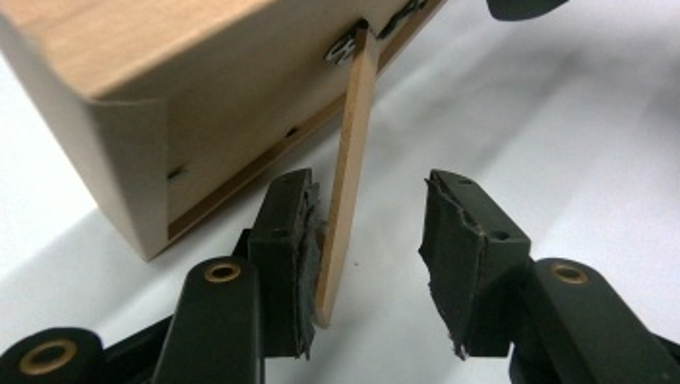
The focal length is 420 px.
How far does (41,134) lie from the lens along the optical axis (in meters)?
0.164

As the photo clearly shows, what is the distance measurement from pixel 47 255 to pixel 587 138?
0.736ft

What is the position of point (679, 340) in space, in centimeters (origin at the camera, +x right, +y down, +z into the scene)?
(11.5, 5.0, 14.4)

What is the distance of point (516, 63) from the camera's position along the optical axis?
21.7cm

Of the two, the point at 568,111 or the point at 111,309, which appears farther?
the point at 568,111

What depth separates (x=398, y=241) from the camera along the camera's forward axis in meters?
0.153

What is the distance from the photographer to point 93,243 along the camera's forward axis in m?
0.142

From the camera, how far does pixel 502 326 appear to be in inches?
2.71

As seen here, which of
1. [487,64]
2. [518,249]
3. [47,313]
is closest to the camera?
[518,249]

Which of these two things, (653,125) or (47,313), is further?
(653,125)

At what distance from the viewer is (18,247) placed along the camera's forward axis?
5.47 inches

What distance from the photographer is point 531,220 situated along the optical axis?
0.546 feet

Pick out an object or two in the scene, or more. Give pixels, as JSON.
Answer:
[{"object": "small metal hinge", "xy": [343, 51]}, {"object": "box", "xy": [192, 66]}]

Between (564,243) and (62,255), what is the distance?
0.182m

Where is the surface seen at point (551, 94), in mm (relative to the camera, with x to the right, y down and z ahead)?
(104, -48, 207)

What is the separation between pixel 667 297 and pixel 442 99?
0.380 ft

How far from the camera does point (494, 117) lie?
0.640 ft
